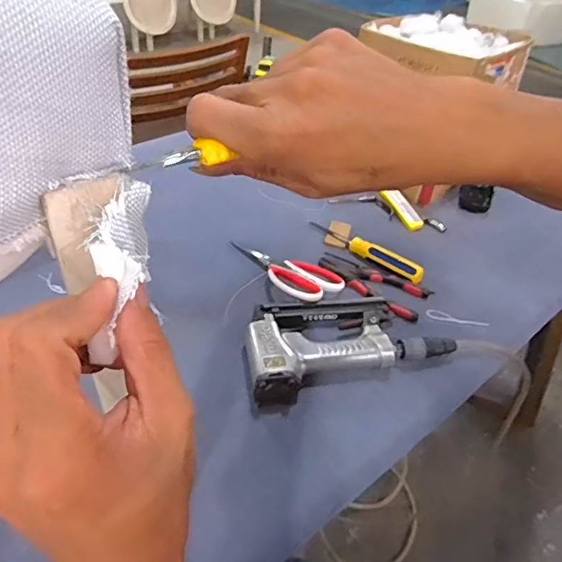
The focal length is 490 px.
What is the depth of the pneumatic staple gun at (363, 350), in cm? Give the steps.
Edges: (246, 358), (457, 343)
Real size across the view ≈ 26.5 cm
Size in pixels = √((457 - 246)² + (358 - 343)²) = 212 px
Distance from the camera = focal length · real size / size in pixels = 490 · 26.5 / 212 = 61.2 cm
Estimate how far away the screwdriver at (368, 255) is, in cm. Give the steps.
Edges: (310, 222), (425, 275)
Real size across the view ≈ 19.5 cm
Size in pixels = √((425 - 310)² + (275 - 222)²) = 127 px
Distance from the camera = focal length · real size / size in pixels = 490 · 19.5 / 127 = 75.2 cm
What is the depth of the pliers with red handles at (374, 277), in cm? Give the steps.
Edges: (324, 255), (426, 299)
Real size across the view ≈ 16.1 cm
Size in pixels = √((426 - 324)² + (299 - 255)²) = 111 px
Distance from the camera = focal length · real size / size in pixels = 490 · 16.1 / 111 = 71.1 cm
